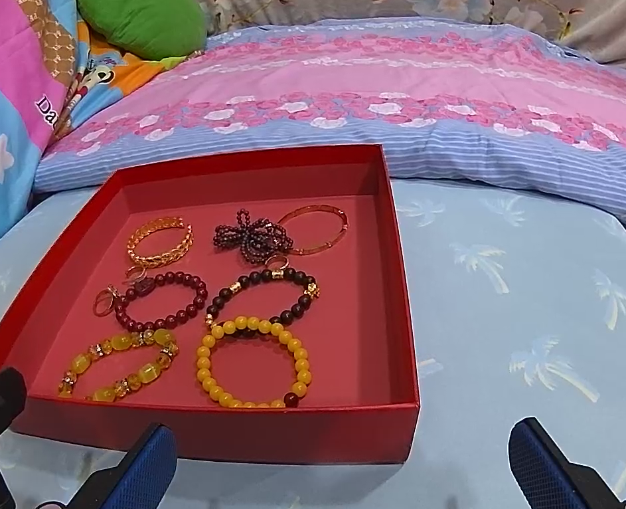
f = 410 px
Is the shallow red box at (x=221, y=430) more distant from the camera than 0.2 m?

No

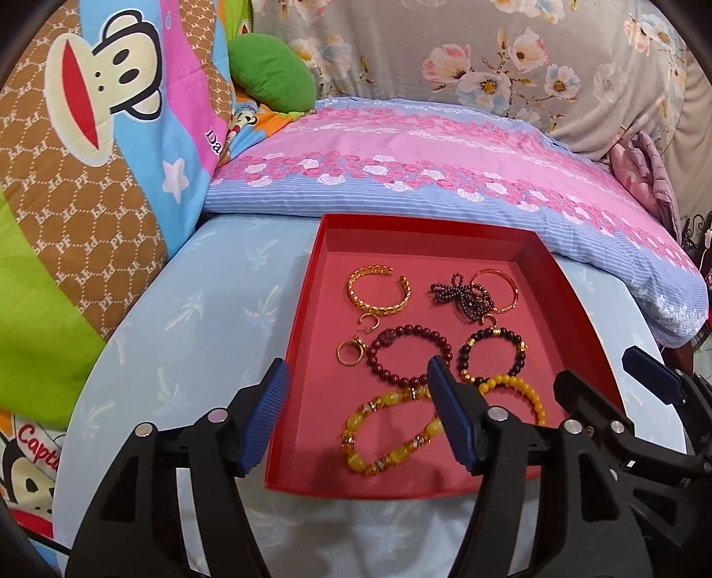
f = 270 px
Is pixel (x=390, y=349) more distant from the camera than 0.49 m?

No

